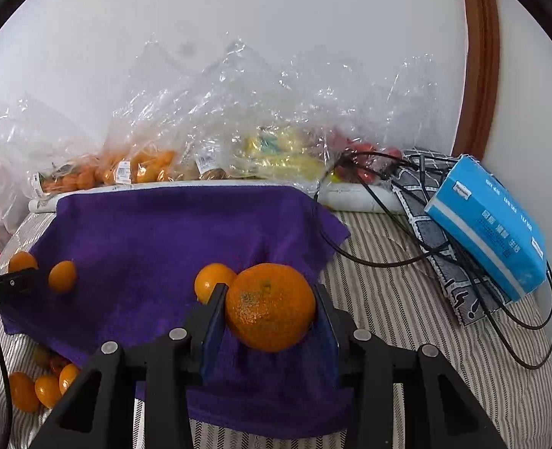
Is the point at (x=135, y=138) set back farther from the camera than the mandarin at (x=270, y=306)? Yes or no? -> yes
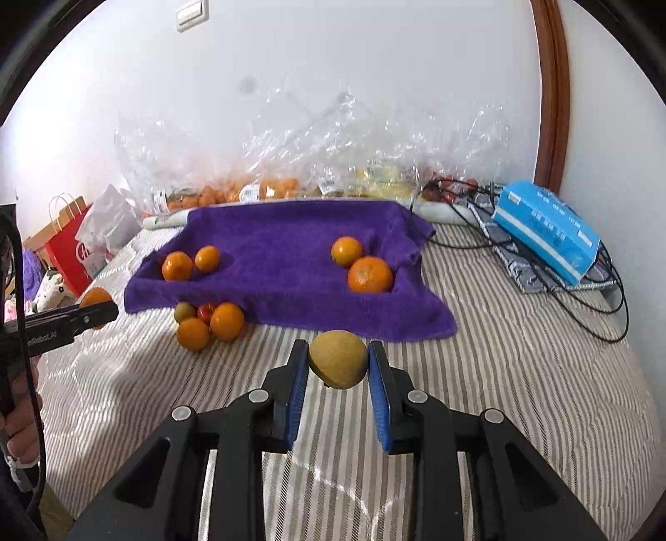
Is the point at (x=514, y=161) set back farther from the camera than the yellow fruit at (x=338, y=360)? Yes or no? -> yes
